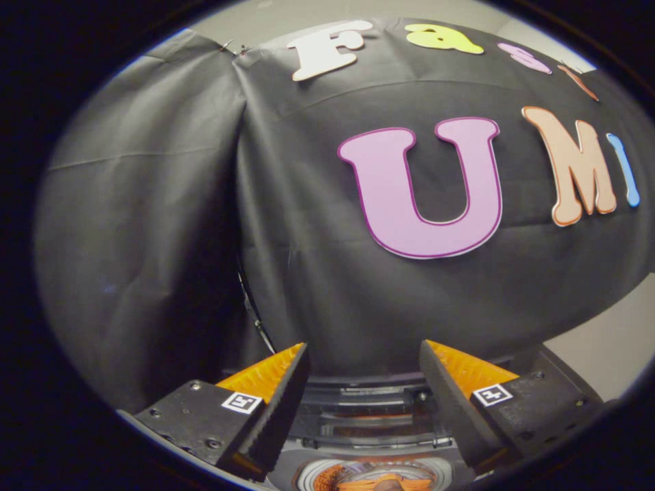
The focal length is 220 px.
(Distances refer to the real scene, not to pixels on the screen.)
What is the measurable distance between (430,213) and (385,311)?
0.247 meters

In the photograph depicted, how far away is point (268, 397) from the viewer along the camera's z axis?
0.076 metres

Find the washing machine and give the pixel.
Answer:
(368,409)

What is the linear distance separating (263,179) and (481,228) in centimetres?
44.5

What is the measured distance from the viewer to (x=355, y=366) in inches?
18.44

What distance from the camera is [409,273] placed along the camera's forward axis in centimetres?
41.3

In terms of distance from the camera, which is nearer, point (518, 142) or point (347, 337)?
point (518, 142)

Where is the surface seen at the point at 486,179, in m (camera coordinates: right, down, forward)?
(0.277, -0.142, 0.310)

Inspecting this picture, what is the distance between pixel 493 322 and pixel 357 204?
0.417m

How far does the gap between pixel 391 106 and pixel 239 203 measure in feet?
1.190

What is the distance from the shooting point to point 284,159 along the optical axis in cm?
46.1

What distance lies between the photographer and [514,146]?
267 mm

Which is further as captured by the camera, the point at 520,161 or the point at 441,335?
the point at 441,335

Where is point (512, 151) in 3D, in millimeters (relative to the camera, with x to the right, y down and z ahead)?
(329, -213, 272)

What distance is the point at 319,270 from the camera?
0.467 meters

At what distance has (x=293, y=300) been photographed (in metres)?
0.419

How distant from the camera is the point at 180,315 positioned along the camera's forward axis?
0.262 metres

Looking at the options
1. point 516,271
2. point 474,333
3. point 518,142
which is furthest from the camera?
point 474,333
